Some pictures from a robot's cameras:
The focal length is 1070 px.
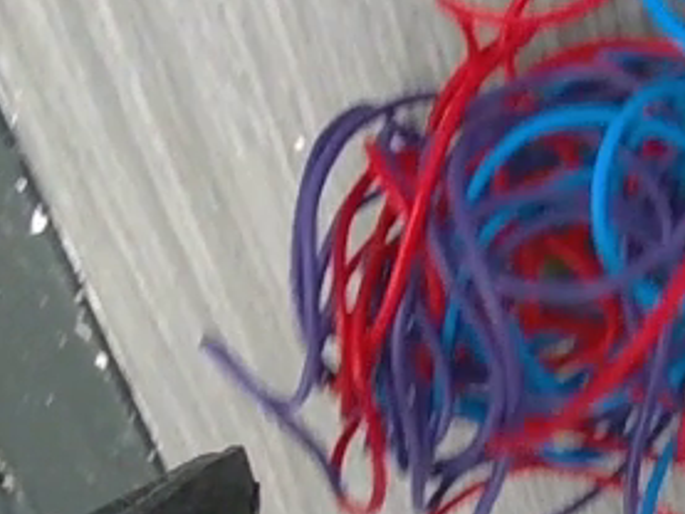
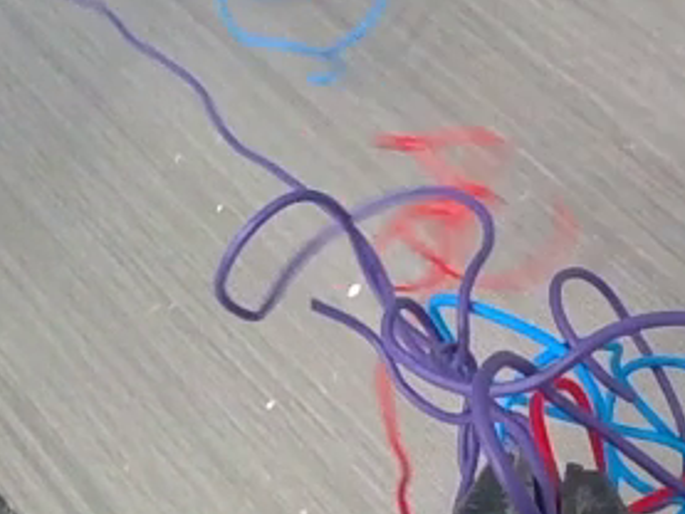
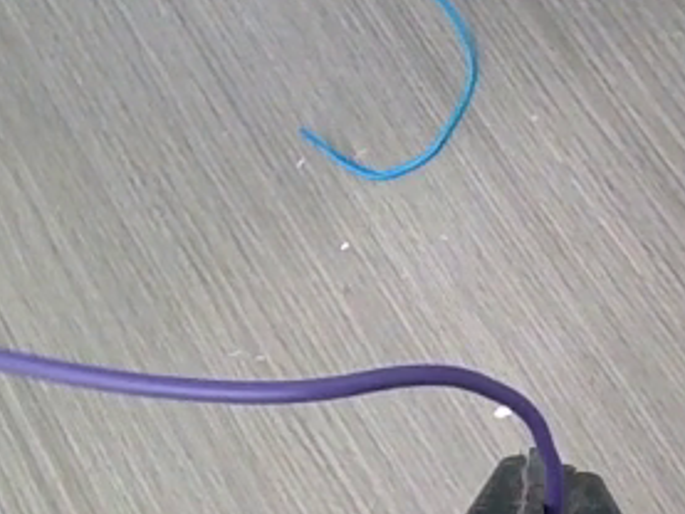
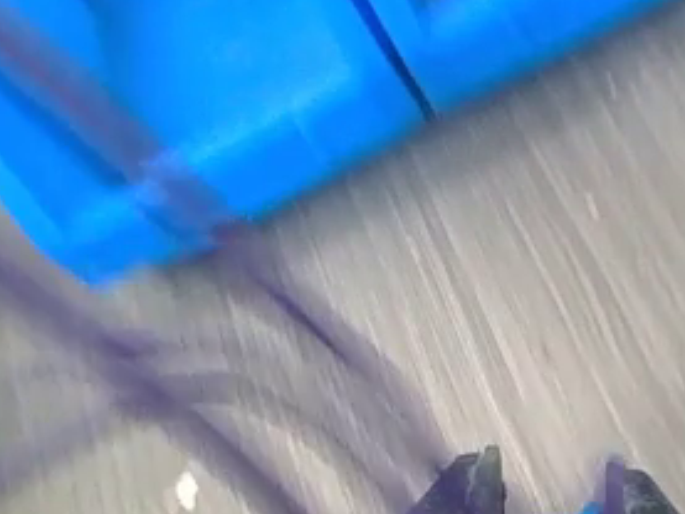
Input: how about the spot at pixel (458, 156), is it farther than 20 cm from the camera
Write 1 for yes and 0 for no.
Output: 1
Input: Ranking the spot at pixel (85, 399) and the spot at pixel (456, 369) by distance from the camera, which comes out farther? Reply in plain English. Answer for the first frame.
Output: It would be the spot at pixel (85, 399).
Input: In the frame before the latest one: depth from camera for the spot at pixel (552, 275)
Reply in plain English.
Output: 34.2 cm from the camera.
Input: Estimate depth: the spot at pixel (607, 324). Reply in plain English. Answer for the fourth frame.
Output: 37.2 cm.
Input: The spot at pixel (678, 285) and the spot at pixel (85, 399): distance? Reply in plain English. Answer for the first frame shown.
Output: The distance is about 14.9 cm.
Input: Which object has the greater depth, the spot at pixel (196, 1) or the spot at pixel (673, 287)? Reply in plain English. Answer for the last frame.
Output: The spot at pixel (196, 1) sits farther back.
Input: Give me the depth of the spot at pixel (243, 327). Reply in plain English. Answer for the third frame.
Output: It's roughly 39.2 cm from the lens.
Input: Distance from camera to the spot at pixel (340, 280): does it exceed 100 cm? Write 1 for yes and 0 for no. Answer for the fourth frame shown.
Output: 0
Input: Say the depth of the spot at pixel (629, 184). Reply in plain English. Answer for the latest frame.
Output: 39.7 cm.
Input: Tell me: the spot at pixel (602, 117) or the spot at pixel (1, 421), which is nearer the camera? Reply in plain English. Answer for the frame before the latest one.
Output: That's the spot at pixel (602, 117).
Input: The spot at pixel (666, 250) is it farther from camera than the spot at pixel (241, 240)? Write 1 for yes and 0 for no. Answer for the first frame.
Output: 0
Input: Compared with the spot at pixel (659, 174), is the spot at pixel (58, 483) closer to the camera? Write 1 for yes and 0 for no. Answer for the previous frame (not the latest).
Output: 0
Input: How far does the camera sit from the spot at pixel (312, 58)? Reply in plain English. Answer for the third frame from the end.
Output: Close to 50.6 cm.
